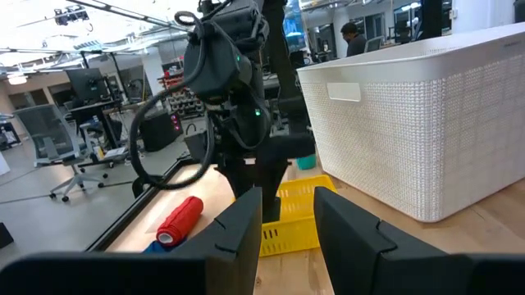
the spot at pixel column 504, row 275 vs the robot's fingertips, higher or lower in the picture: lower
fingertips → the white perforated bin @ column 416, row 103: 10 in
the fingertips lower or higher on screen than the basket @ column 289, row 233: higher
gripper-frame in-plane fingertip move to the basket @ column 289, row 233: right: 1 in, down: 6 in
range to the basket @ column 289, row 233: 13 in
